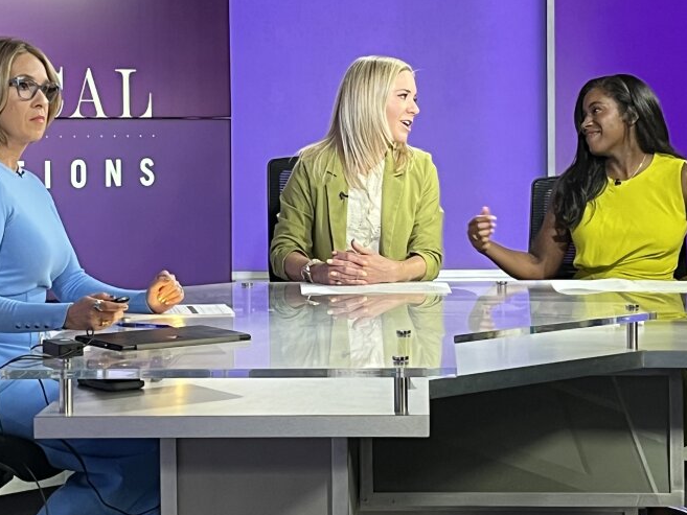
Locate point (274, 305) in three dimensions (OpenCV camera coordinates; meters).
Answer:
(-0.16, 0.11, 3.26)

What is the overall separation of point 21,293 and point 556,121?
2.67 meters

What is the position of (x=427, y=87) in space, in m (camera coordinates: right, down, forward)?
(0.31, -0.64, 5.31)

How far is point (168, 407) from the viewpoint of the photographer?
7.57ft

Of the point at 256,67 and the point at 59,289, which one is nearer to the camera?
the point at 59,289

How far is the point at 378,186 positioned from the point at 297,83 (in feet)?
4.58

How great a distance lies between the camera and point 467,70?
17.4 feet

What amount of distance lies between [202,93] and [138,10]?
0.37 metres

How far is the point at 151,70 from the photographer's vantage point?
4.91 metres

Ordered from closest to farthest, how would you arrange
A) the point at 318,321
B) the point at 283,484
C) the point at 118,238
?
the point at 283,484 < the point at 318,321 < the point at 118,238

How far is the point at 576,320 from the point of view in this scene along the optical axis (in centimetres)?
285

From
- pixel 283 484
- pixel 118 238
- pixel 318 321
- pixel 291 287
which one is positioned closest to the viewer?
pixel 283 484

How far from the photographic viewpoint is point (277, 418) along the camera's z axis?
2.26 metres

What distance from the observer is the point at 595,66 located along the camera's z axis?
526cm

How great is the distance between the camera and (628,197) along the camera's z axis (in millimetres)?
3923

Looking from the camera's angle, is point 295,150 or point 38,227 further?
point 295,150

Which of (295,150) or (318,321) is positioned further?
(295,150)

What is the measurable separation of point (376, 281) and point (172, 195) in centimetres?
147

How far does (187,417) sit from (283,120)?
3193 millimetres

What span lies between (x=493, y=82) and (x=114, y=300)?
282cm

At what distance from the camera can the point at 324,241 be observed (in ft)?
13.2

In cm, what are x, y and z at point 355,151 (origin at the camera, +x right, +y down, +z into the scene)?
(3, -30, 403)

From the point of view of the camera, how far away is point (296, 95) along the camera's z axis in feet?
17.5
